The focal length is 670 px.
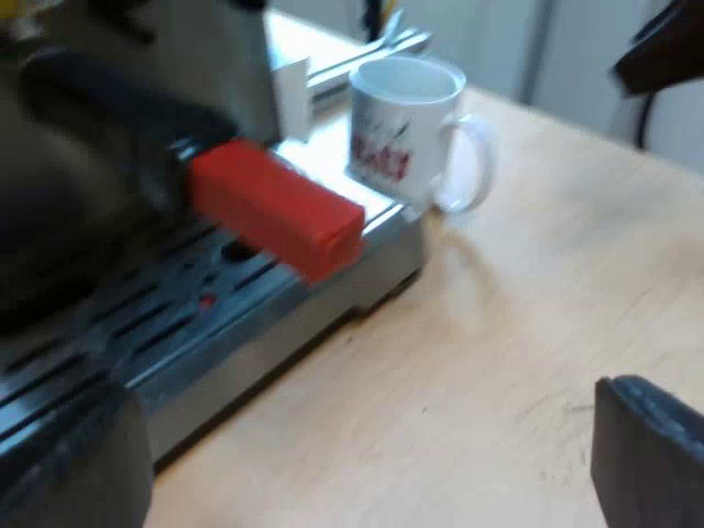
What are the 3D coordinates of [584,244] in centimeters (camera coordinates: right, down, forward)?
(16.5, -2.7, 49.4)

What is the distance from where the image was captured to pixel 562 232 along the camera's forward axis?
0.503m

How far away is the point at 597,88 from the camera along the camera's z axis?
1.285 metres

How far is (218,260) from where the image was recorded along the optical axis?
1.167 ft

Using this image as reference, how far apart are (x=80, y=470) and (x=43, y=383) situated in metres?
0.211

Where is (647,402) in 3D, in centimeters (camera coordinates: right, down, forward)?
(4.4, 1.9, 10.2)

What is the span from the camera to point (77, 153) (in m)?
0.342

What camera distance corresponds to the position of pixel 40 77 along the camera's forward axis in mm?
195

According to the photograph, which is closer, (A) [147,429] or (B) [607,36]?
(A) [147,429]

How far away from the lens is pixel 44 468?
87 millimetres

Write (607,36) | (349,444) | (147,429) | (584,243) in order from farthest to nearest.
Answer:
(607,36) > (584,243) > (349,444) > (147,429)

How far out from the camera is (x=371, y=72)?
505 mm

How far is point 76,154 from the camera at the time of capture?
341mm

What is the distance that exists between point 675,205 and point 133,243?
0.423 m

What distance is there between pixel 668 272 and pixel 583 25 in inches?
36.01

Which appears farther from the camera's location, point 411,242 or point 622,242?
point 622,242

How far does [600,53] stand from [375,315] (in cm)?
104.0
